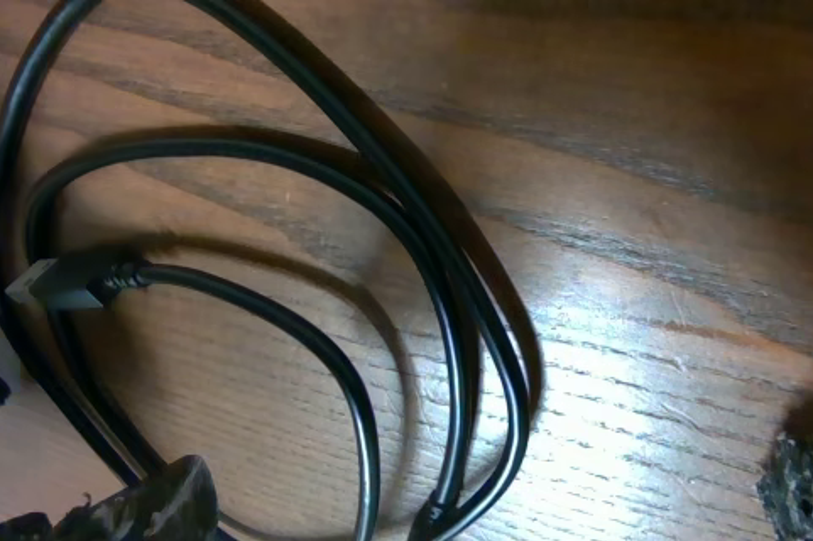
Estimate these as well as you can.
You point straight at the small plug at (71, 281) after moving 0.093 m left and 0.024 m up.
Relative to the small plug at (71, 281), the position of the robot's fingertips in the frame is lower.
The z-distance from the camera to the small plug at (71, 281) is 0.125 m.
